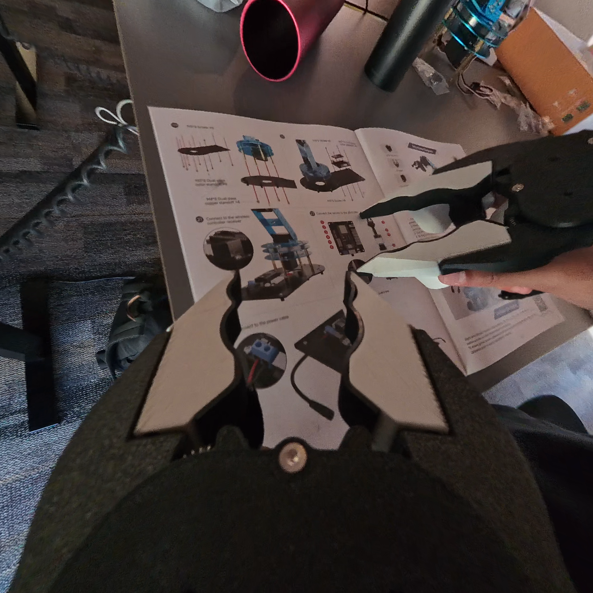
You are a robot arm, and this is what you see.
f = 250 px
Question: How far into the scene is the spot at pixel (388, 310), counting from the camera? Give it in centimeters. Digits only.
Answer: 10.1

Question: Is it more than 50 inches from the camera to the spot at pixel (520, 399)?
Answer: yes

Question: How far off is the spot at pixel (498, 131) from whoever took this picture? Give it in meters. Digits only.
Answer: 0.453

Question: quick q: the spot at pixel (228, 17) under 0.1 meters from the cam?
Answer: no

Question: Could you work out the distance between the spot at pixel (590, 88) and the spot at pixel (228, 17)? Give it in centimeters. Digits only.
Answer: 71.3

